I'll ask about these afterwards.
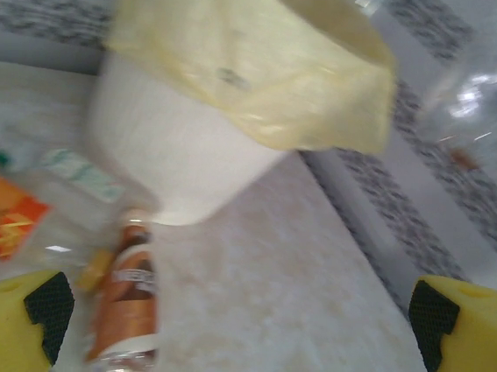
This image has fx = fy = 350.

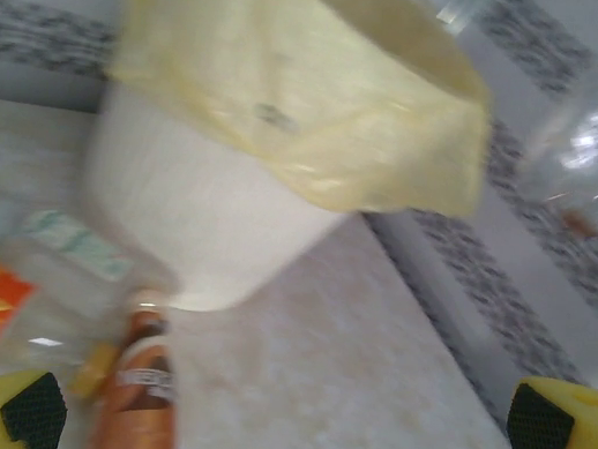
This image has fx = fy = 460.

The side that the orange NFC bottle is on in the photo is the left.
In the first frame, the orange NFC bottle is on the left.
